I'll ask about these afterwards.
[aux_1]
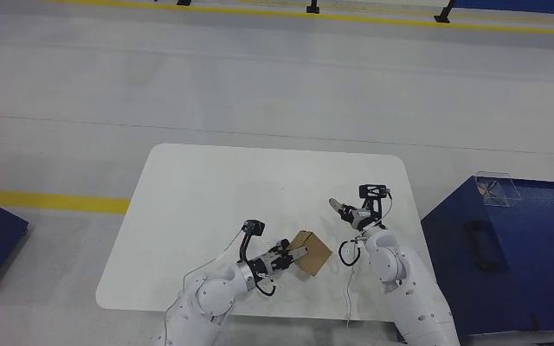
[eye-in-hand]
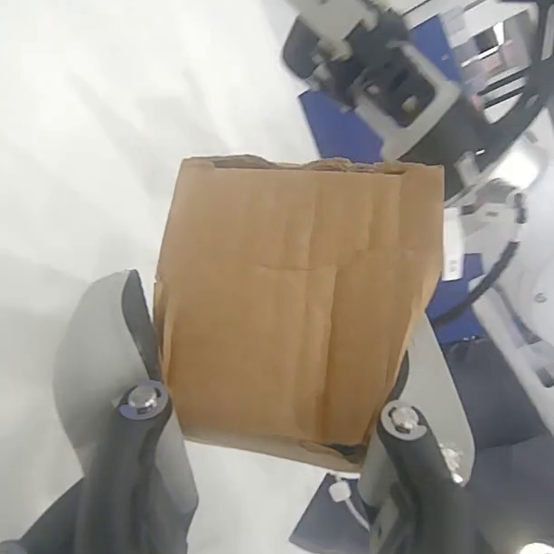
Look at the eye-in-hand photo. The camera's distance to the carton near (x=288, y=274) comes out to 4.4 in.
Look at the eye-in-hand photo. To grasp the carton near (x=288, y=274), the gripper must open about 2.7 in.
